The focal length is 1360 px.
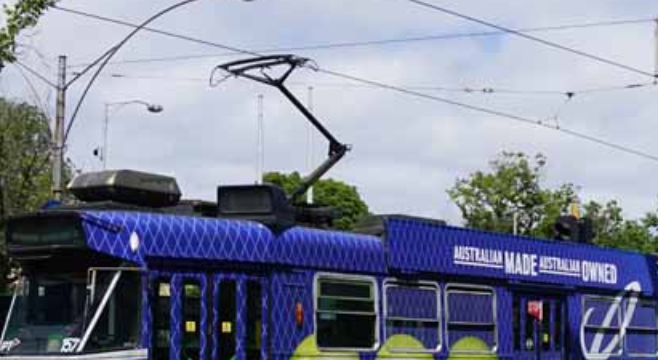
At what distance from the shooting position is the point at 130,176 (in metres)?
15.3

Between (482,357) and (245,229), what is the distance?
14.9 ft

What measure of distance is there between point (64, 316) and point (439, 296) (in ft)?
17.7

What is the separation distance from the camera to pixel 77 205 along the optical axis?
1488 centimetres

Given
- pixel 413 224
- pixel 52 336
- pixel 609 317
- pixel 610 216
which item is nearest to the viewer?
pixel 52 336

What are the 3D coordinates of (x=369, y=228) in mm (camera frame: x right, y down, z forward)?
(494, 594, 16743)

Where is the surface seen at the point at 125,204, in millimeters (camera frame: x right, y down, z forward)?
(-2276, 269, 15173)

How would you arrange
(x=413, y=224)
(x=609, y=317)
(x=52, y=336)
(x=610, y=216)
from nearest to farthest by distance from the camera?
(x=52, y=336) → (x=413, y=224) → (x=609, y=317) → (x=610, y=216)

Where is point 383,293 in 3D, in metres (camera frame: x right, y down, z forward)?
(0.66, 1.38, 16.48)

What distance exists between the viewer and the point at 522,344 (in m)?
18.8

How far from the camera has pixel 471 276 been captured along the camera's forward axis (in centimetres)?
1795

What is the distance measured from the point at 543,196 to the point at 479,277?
4707cm

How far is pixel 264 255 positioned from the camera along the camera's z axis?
1502 centimetres

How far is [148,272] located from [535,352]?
7.11m

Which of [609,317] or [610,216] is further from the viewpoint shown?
[610,216]

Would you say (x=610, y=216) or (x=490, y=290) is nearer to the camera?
(x=490, y=290)

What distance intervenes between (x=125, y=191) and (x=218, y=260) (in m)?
1.48

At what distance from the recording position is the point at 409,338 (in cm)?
1672

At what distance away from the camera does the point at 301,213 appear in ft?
54.2

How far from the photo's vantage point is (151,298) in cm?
1391

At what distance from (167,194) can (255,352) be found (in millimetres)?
2167

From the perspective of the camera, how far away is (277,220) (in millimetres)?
15345

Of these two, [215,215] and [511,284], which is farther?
[511,284]
